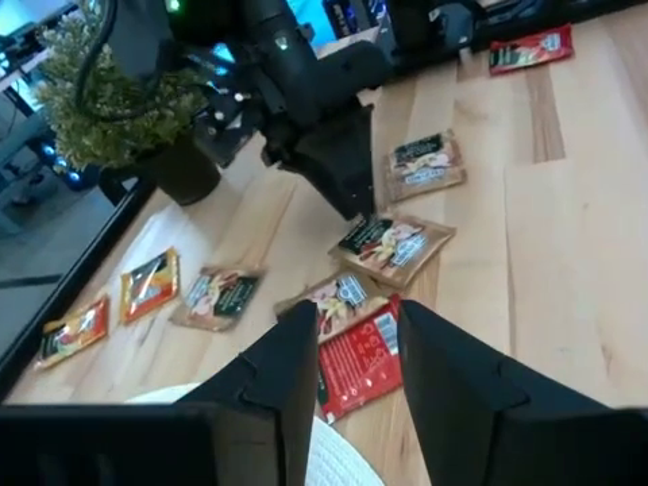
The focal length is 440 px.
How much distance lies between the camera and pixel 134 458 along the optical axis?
3.5 cm

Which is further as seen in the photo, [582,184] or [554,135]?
[554,135]

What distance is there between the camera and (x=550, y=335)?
237mm

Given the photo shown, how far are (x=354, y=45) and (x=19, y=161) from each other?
382.5 cm

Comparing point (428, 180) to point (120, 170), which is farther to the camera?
point (120, 170)

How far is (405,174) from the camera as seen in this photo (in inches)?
15.25

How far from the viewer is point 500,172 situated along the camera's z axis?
1.132 ft

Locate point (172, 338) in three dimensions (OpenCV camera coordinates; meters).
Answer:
(-0.129, 0.081, 0.367)

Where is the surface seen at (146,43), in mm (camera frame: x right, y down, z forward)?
(-111, -125, 273)

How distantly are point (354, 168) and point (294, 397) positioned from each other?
25.9cm

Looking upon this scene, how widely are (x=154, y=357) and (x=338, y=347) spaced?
0.552ft

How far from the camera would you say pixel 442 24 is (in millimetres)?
512

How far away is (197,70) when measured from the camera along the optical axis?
0.299 metres

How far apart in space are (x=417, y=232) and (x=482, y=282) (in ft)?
0.231

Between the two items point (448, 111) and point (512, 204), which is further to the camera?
point (448, 111)

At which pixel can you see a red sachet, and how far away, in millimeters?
(357, 363), 273 millimeters

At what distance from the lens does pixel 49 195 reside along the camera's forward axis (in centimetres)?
355.6

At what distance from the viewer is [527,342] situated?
240 millimetres
